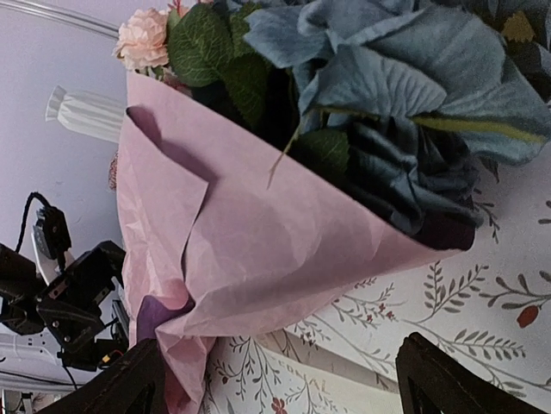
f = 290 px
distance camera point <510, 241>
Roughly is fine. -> ~10cm.
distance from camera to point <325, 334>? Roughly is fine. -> ~17cm.
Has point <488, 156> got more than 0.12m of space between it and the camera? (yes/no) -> No.
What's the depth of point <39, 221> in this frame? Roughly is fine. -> ~24cm.
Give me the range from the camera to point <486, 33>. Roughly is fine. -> ~4cm.
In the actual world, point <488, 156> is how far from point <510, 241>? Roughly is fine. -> ~5cm.
